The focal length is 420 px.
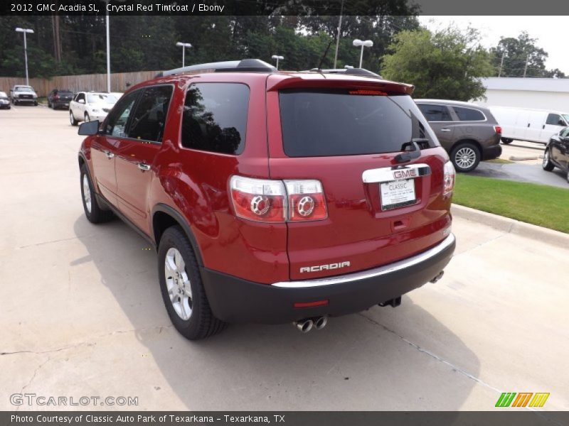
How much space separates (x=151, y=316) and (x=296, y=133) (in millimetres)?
1933

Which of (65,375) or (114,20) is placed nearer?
(65,375)

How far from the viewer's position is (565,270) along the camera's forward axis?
14.8ft

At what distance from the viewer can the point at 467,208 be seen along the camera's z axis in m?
6.38

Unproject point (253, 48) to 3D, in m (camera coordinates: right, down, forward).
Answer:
(-4.86, -25.86, 65.88)

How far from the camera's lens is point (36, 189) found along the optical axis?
23.7 ft

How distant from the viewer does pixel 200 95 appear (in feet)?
9.66

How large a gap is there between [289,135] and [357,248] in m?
0.76

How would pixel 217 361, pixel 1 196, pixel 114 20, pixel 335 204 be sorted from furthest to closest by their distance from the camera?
1. pixel 114 20
2. pixel 1 196
3. pixel 217 361
4. pixel 335 204

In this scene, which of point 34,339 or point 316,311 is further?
point 34,339

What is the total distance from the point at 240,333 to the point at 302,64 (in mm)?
70945

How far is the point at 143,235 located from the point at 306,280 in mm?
1960

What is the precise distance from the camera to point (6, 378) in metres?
2.55

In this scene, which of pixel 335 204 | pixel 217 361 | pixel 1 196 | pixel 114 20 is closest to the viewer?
pixel 335 204

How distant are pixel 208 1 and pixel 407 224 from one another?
7124 cm

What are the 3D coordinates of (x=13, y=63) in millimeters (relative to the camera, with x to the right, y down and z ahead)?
(-33157, -18295, 51250)

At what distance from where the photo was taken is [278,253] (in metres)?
2.25

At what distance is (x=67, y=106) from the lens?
111ft

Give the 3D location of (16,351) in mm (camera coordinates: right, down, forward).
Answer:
(-1797, 928, 2814)

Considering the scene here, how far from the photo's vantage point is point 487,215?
19.8ft

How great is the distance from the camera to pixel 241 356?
9.38 feet

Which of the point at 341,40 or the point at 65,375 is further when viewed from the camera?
the point at 341,40

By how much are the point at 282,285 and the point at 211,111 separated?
4.16ft
